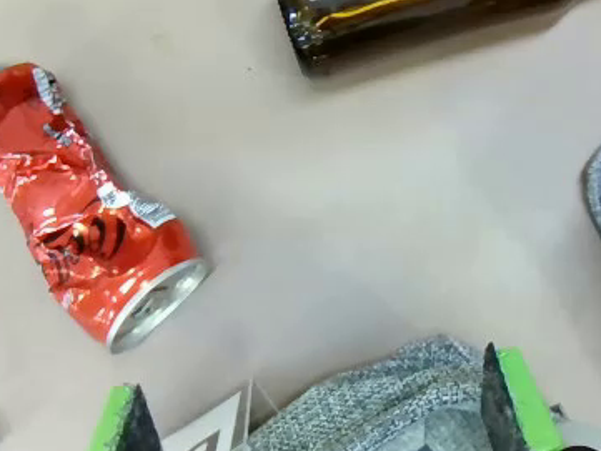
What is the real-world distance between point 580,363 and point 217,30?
0.697 feet

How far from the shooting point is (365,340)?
239mm

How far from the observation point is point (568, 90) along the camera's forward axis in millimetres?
236

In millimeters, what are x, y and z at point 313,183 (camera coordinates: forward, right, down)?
(248, 5, -17)

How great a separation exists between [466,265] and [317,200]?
0.218 ft

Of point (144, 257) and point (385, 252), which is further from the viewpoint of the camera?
point (385, 252)

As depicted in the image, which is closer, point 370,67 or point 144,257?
point 144,257

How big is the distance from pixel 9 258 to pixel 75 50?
0.105 metres

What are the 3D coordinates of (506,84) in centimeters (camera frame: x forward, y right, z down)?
(24.0, 8.7, -5.9)

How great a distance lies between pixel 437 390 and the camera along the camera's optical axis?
16.4 centimetres

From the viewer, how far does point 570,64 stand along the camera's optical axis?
0.775 ft

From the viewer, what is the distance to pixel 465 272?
0.774ft

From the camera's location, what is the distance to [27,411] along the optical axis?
0.258 metres

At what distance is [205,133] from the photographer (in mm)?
257

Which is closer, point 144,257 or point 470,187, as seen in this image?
point 144,257

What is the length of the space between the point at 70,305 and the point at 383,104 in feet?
0.488

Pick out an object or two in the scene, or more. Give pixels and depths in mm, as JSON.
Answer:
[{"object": "red can", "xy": [80, 205], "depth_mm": 222}, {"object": "grey fabric bin", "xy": [365, 398], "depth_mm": 193}, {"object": "tan table", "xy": [430, 195], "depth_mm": 241}]

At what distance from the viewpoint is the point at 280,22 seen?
257 mm
